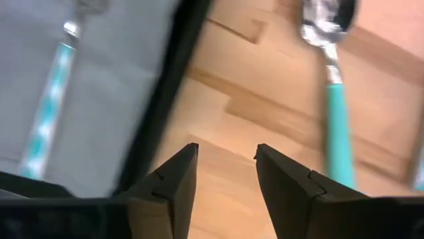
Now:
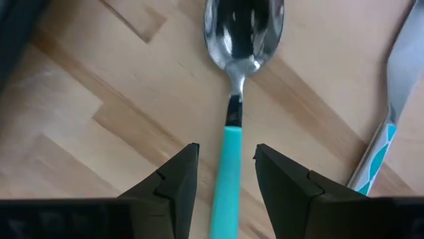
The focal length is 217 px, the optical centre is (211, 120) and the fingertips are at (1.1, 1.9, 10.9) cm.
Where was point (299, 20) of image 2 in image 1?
out of view
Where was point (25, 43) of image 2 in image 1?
[181, 78]
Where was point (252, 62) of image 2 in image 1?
[337, 33]
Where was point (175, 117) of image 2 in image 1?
[284, 91]
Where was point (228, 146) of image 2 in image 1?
[333, 99]
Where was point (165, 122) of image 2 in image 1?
[278, 97]
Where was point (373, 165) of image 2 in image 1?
out of view
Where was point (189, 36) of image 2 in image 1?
[285, 30]
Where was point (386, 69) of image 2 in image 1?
out of view
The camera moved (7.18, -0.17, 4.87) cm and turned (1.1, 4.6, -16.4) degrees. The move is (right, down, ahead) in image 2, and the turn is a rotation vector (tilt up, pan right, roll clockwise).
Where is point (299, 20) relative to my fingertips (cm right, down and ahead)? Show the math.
Same point in image 1: out of view, so can't triangulate
Depth by eye ≈ 11.7 cm
Right of the camera = (x − centre x) × depth ÷ focal length = (299 − 211) × 11.7 ÷ 217 = 4.7 cm
Down from the camera = (y − centre y) × depth ÷ focal length = (20 − 120) × 11.7 ÷ 217 = -5.4 cm
From the fingertips = (right, down, depth) − fingertips = (4.7, -5.4, 11.7) − (1.1, 1.9, 10.9) = (3.6, -7.3, 0.8) cm
Between the fingers? no
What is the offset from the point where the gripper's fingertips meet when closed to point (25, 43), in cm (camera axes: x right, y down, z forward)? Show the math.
Same point in image 1: (181, 78)
Lens distortion: small
Corrected for the turn = (181, 78) rotated by (-1.1, -4.6, 16.4) degrees = (176, 72)
Parallax in x = 176 − 25 = 151 px
Pixels from centre = 176 − 211 = -35 px
Depth = (focal length × move right − pixels from centre × move ahead) ÷ parallax = (217 × 7.18 − (-35) × 4.87) ÷ 151 = (1558.06 − (-170.45)) ÷ 151 = 1728.51 ÷ 151 = 11.4 cm
Right of the camera = (x − centre x) × depth ÷ focal length = (25 − 211) × 11.4 ÷ 217 = -9.8 cm
Down from the camera = (y − centre y) × depth ÷ focal length = (43 − 120) × 11.4 ÷ 217 = -4.0 cm
From the fingertips = (right, down, depth) − fingertips = (-9.8, -4.0, 11.4) − (1.1, 1.9, 10.9) = (-10.9, -5.9, 0.5) cm
Between the fingers? no
